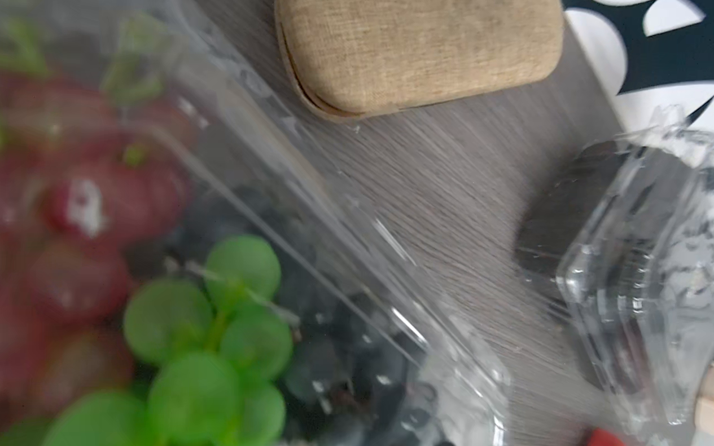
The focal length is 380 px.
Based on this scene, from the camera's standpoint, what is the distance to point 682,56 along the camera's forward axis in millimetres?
268

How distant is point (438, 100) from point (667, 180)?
6.10 inches

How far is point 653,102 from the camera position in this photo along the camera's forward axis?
0.315 m

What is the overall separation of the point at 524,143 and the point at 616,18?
0.421 feet

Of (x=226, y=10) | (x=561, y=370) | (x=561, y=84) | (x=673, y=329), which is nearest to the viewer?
(x=226, y=10)

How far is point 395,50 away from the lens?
14.9 centimetres

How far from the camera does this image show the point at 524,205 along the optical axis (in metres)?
0.251

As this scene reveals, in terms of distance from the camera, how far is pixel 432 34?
0.156 m

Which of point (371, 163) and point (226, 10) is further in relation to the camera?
point (371, 163)

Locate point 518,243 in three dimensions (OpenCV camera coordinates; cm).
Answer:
(11.3, 1.3, 24.8)

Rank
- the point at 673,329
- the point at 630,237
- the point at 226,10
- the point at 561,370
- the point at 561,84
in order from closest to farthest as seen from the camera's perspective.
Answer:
the point at 226,10 → the point at 630,237 → the point at 673,329 → the point at 561,84 → the point at 561,370

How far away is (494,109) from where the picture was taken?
22.9 cm

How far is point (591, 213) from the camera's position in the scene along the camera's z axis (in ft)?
0.680

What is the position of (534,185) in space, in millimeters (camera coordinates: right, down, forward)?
(127, -25, 256)

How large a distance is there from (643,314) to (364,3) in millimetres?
204

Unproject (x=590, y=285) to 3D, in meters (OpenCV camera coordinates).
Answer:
(0.132, 0.033, 0.194)

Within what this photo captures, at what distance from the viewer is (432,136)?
20.7 cm

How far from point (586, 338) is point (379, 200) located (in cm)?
15.5

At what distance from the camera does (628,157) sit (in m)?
0.223

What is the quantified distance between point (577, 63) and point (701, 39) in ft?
0.294

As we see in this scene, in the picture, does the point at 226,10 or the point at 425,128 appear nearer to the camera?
the point at 226,10

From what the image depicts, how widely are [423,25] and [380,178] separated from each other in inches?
2.68

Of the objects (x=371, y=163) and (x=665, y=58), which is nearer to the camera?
(x=371, y=163)
